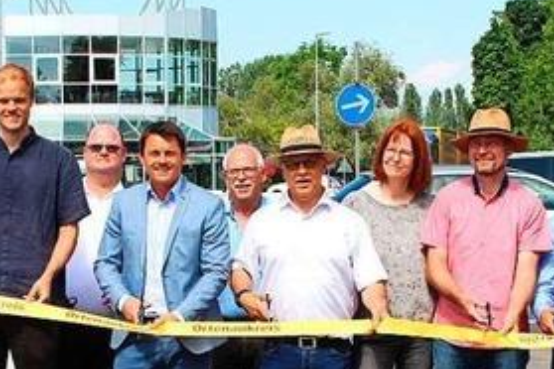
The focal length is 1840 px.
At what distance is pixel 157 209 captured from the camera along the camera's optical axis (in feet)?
27.9

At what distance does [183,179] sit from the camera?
866cm

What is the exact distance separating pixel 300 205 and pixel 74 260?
1356 mm

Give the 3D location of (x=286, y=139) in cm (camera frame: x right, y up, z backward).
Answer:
(5, 21, -856)

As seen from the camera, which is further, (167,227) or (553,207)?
(553,207)

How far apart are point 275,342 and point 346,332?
35 cm

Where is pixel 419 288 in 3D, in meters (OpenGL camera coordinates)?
(0.66, -0.48, -8.53)

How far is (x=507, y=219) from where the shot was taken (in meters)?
8.43

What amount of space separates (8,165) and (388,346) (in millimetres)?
1970

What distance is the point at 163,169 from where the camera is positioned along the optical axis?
842 cm

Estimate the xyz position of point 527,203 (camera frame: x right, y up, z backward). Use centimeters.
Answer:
(114, -9, -851)

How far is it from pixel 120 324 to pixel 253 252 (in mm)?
699

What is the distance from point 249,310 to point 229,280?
0.86 feet

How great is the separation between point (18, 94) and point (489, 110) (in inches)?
89.2

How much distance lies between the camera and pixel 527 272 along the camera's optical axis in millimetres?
8422

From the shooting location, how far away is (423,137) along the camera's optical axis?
8.48 metres

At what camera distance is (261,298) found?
8.40 m

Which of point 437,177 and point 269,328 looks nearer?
point 269,328

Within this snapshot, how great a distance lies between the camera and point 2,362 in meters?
8.71

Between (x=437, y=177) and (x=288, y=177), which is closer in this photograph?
(x=288, y=177)

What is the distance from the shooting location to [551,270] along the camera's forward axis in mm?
8564
